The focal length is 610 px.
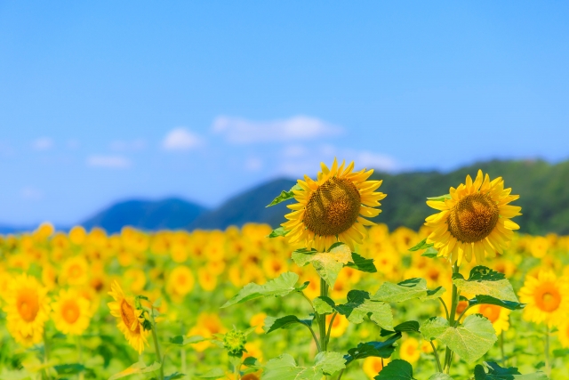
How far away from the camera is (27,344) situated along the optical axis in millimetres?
4066

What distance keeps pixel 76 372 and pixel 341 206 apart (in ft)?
8.64

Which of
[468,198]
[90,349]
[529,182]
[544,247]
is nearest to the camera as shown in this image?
[468,198]

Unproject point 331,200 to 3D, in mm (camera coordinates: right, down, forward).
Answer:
(215, 49, 2816)

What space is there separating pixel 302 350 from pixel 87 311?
2.11 m

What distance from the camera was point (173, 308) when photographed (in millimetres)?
6402

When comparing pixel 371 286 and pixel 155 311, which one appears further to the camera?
pixel 371 286

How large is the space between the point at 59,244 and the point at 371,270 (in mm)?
8894

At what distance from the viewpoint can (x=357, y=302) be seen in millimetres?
2754

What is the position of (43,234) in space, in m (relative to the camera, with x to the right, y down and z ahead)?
(-4.54, 0.84, 11.52)

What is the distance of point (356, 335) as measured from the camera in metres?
6.08

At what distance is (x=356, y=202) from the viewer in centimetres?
289

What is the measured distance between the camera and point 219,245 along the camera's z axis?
936cm

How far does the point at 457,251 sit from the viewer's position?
2865 millimetres

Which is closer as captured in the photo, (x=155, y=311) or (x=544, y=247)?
(x=155, y=311)

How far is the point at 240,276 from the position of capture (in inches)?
325

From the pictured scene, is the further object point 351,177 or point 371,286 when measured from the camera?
point 371,286

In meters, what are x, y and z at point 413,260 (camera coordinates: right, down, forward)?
(1.82, 0.99, 8.61)

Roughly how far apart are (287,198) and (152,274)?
613 cm

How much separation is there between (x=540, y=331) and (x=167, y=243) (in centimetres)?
712

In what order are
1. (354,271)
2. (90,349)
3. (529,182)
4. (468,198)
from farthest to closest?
(529,182) → (354,271) → (90,349) → (468,198)

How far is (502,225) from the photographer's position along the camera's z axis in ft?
9.40

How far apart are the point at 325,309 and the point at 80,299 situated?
2.56 m
